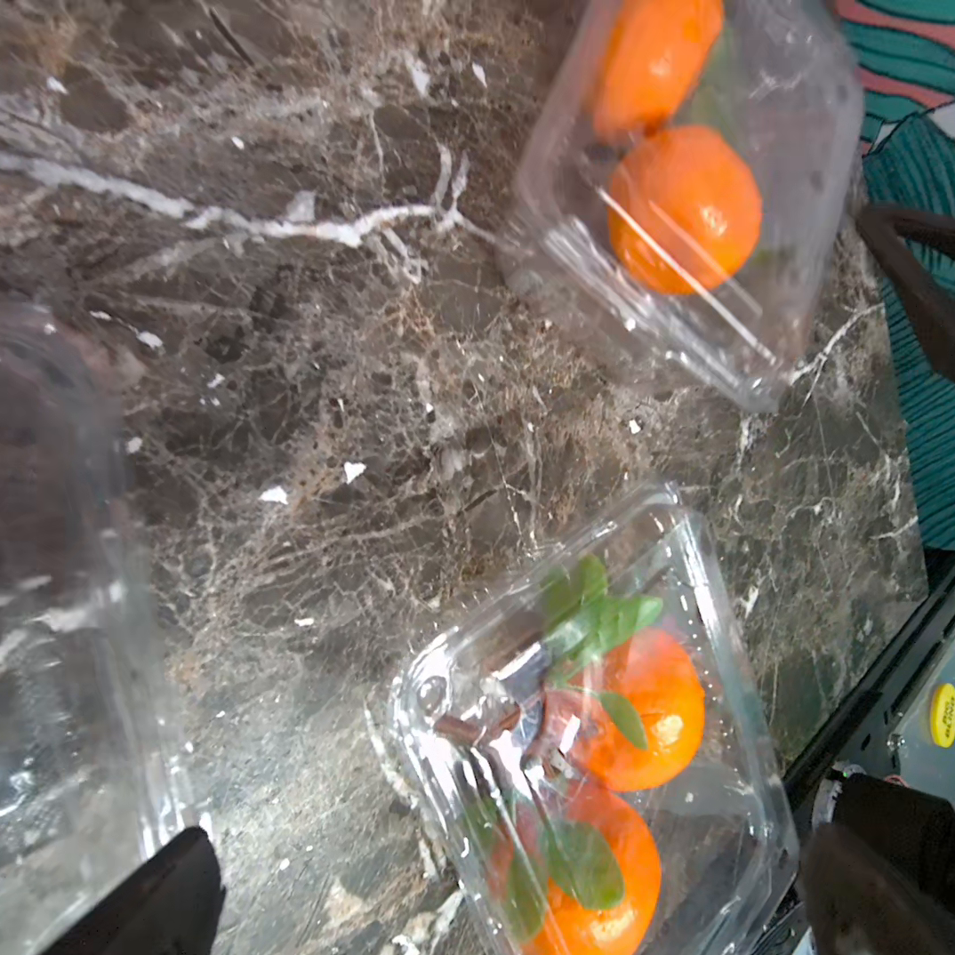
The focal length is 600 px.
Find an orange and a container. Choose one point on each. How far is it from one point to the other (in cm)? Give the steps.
Orange: at (659, 57), depth ≈ 22.9 cm
Container: at (576, 894), depth ≈ 18.7 cm
Gap across the image ≈ 27.9 cm
Depth gap = 22.9 - 18.7 = 4.2 cm
Straight-line distance = √(gap across the image² + depth gap²) = √(27.9² + 4.2²) = 28.2 cm
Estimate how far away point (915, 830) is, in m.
0.32
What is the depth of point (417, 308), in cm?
22.5
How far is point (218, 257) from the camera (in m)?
0.18
